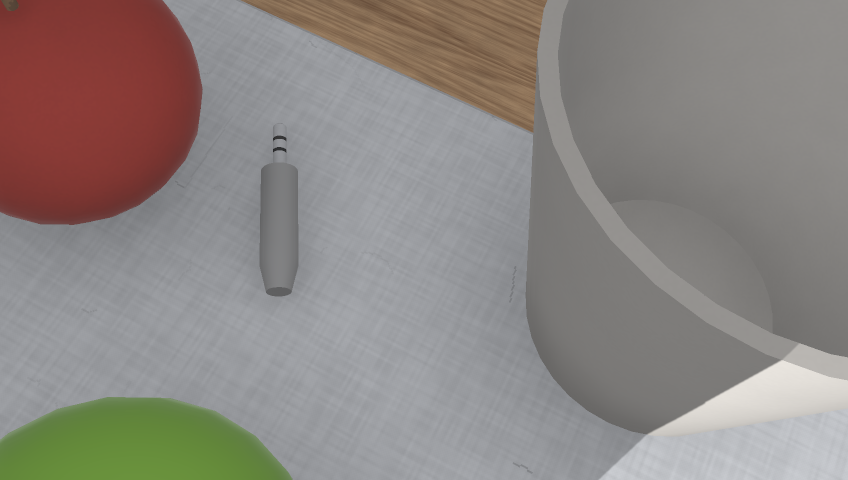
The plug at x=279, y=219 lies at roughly 19.9 centimeters from the camera.
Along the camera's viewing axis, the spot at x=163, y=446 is 12.9 centimeters out.
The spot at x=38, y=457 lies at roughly 12.5 centimeters from the camera.
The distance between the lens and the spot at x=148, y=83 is 17.2 centimeters.
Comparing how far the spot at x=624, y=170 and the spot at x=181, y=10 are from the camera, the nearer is the spot at x=624, y=170.
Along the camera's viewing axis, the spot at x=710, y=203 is 20.7 centimeters out.
